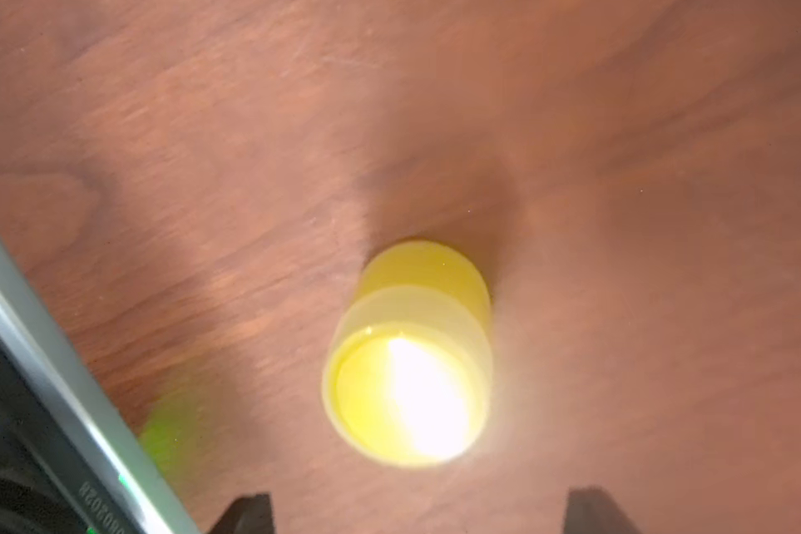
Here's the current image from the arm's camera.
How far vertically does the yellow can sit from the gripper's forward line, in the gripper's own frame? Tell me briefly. Estimate: 0.5 inches up.
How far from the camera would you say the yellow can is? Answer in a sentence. It's 4.1 inches away.
